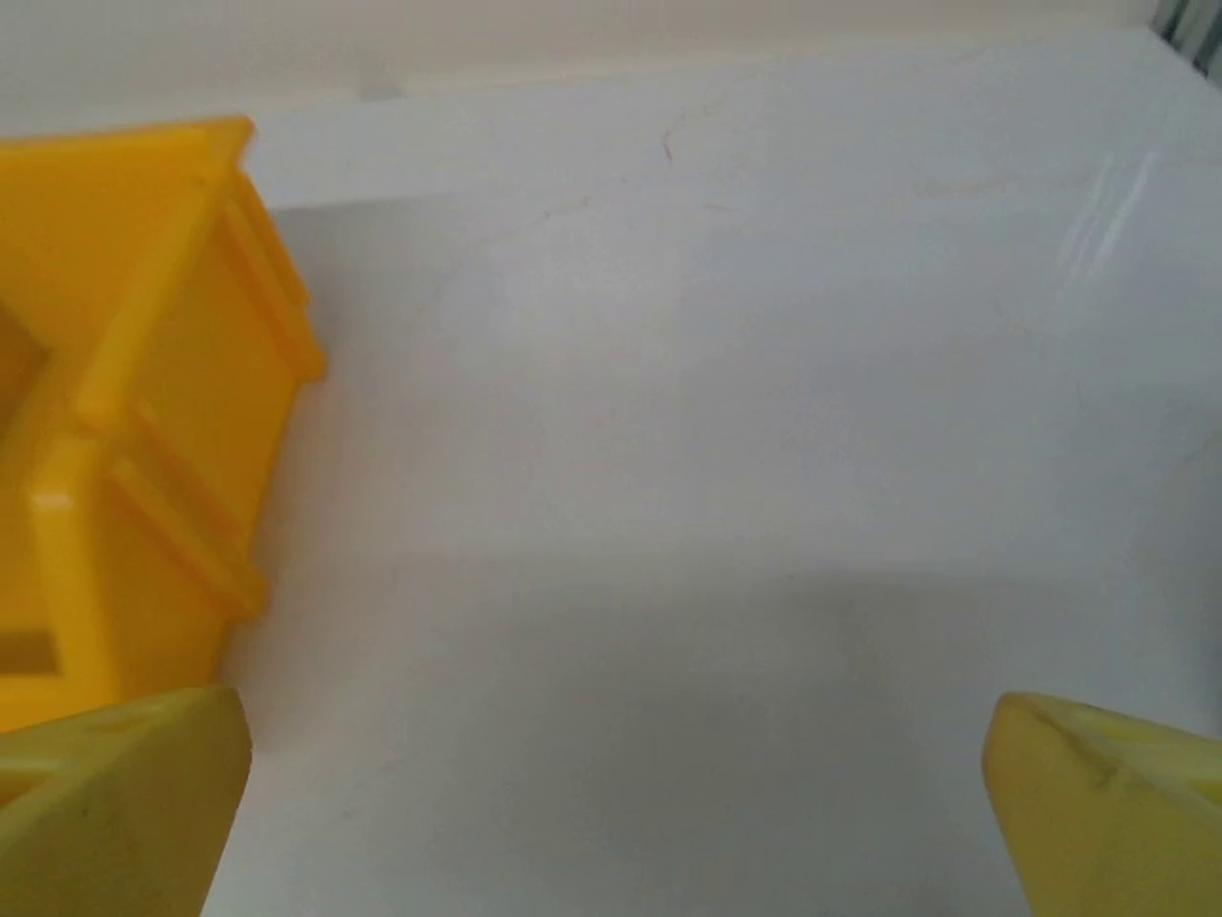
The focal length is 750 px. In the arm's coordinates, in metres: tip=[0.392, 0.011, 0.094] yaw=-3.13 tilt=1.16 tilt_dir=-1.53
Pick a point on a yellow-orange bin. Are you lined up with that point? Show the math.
Yellow-orange bin: at (159, 348)
Spot straight below the gripper: (646, 866)
Offset right in the picture: about -0.105 m
Offset up in the picture: about 0.093 m
Picture right, in the arm's axes = (cos(yaw), sin(yaw)) = (cos(-3.13), sin(-3.13)) = (-1.000, -0.012)
Picture up, in the arm's axes = (-sin(yaw), cos(yaw)) = (0.012, -1.000)
Move = offset right * picture right + offset up * picture up = -0.105 * (-1.000, -0.012) + 0.093 * (0.012, -1.000) = (0.106, -0.092) m
Goal = tip + move = (0.392, 0.011) + (0.106, -0.092) = (0.498, -0.081) m
Length of the move = sqrt(0.106^2 + (-0.092)^2) = 0.140 m
Lined up (within 0.02 m)? 0.140 >= 0.02, so no
